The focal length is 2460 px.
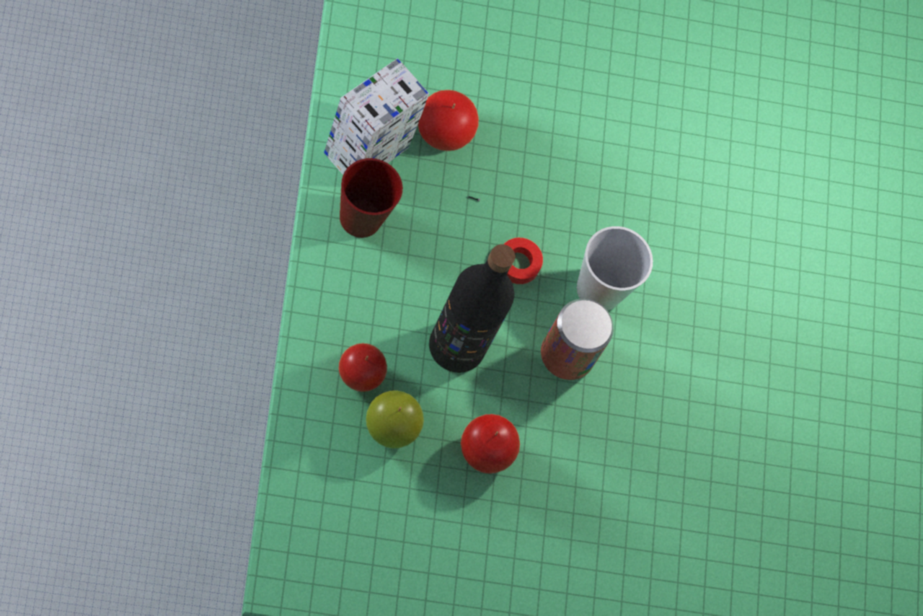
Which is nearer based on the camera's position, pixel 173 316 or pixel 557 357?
pixel 557 357

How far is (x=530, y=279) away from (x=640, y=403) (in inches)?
8.66

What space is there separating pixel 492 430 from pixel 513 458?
0.150ft

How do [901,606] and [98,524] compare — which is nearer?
[901,606]

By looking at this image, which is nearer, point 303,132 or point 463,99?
point 463,99

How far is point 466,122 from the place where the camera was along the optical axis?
10.735ft

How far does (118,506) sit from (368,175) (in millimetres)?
1041

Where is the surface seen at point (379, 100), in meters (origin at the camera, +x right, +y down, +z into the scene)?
(-0.105, -0.265, 3.151)

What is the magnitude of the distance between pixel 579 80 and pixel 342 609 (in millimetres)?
832

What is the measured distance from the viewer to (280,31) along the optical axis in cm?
440.5

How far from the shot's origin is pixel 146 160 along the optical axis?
4.26m

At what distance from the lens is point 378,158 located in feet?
10.67

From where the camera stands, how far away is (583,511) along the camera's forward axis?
317.0cm

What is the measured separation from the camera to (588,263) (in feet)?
10.45

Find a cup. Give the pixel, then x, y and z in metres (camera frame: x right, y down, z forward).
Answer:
[368, 196], at (-0.123, -0.148, 3.264)

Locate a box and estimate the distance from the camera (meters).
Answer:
[376,117], 3.141 meters

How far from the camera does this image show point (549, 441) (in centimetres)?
319.8

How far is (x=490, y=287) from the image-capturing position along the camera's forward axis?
3001mm

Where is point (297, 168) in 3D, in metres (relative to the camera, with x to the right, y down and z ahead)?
(-0.287, -0.244, 4.310)
